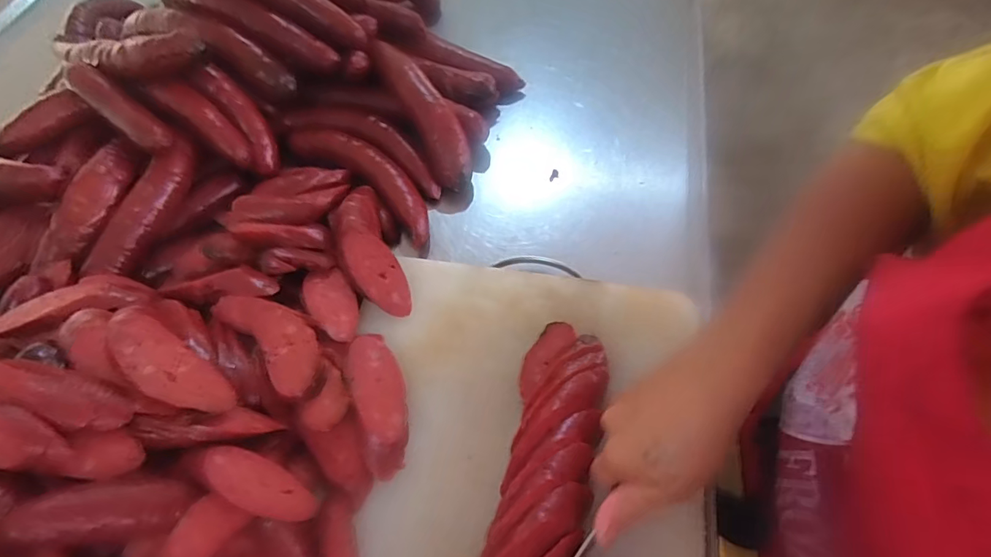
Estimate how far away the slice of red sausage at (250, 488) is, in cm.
32.6
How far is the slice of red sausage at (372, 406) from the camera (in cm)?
38.6
